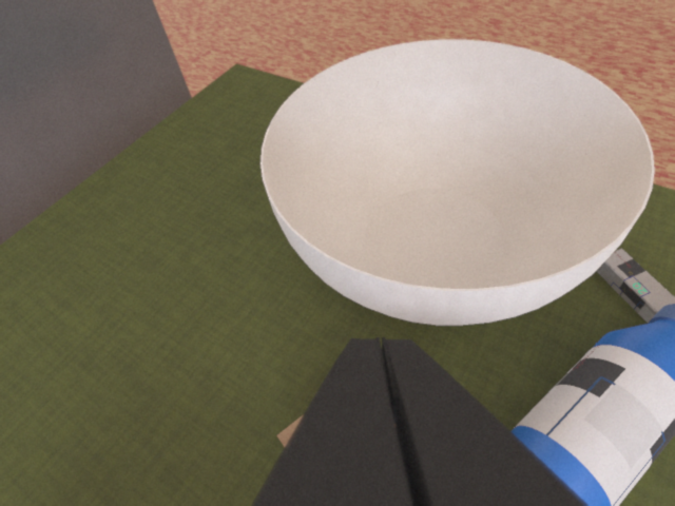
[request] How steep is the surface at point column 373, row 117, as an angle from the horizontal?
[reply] ~64 deg
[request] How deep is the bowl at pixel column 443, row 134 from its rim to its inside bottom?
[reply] ~10cm
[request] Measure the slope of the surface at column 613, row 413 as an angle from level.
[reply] ~0 deg
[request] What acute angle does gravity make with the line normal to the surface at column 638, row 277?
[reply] ~0 deg
